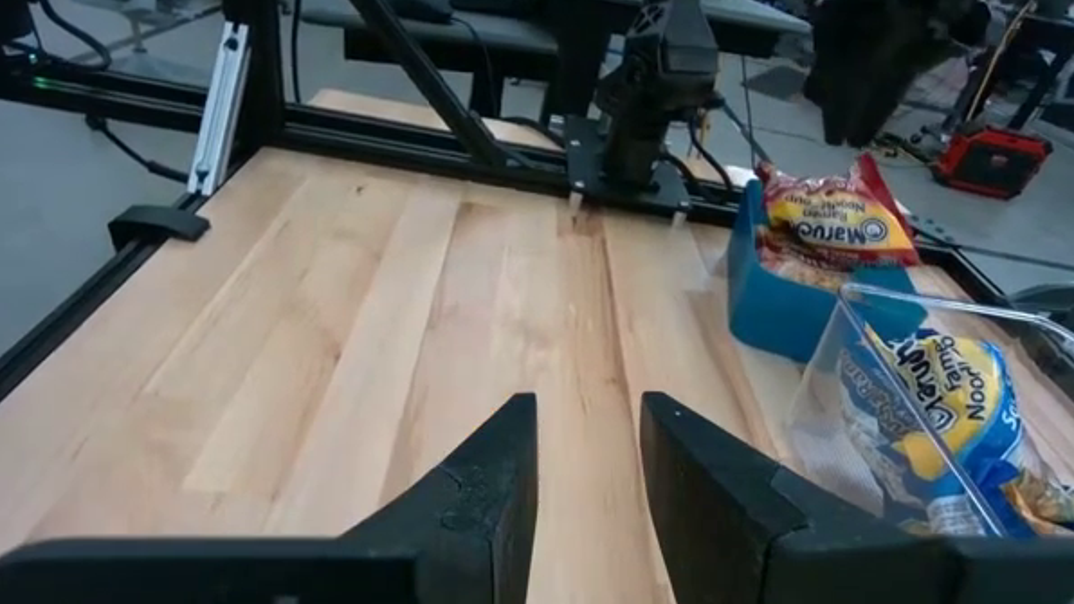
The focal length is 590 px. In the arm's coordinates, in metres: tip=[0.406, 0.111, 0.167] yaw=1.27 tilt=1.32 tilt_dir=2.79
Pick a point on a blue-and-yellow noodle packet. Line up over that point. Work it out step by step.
Blue-and-yellow noodle packet: pixel (950, 366)
Going straight down, the gripper lands: below the image
Gap right in the image ≈ 0.214 m
Gap up in the image ≈ 0.146 m
Image right, in the arm's axes = (cos(yaw), sin(yaw)) = (cos(1.27), sin(1.27)) = (0.296, 0.955)
Image up, in the arm's axes = (-sin(yaw), cos(yaw)) = (-0.955, 0.296)
Move = gap right × image right + gap up × image up = 0.214 × (0.296, 0.955) + 0.146 × (-0.955, 0.296) = (-0.076, 0.248) m
Target = tip + move = (0.406, 0.111) + (-0.076, 0.248) = (0.330, 0.359) m
Length of the move = √((-0.076)² + 0.248²) = 0.259 m
Lined up already (within 0.02 m)? 0.259 ≥ 0.02, so no
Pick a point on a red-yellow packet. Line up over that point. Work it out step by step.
Red-yellow packet: pixel (838, 211)
Going straight down, the gripper lands: below the image
Gap right in the image ≈ 0.221 m
Gap up in the image ≈ 0.308 m
Image right, in the arm's axes = (cos(yaw), sin(yaw)) = (cos(1.27), sin(1.27)) = (0.296, 0.955)
Image up, in the arm's axes = (-sin(yaw), cos(yaw)) = (-0.955, 0.296)
Move = gap right × image right + gap up × image up = 0.221 × (0.296, 0.955) + 0.308 × (-0.955, 0.296) = (-0.229, 0.302) m
Target = tip + move = (0.406, 0.111) + (-0.229, 0.302) = (0.177, 0.413) m
Length of the move = √((-0.229)² + 0.302²) = 0.379 m
Lined up already (within 0.02 m)? 0.379 ≥ 0.02, so no
